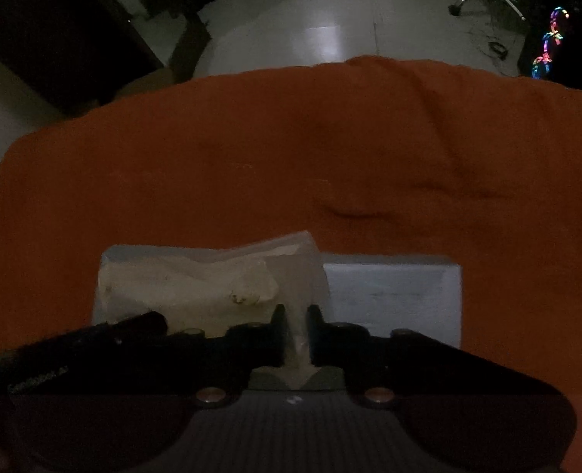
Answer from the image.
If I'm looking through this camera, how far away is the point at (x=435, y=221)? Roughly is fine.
It's 26 centimeters away.
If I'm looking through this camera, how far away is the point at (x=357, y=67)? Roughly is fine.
It's 35 centimeters away.
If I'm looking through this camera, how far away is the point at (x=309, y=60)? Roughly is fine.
It's 102 centimeters away.
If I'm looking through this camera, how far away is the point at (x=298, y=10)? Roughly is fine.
It's 119 centimeters away.
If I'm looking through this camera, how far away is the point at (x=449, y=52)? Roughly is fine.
It's 83 centimeters away.
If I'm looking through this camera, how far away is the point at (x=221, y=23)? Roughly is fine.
It's 137 centimeters away.
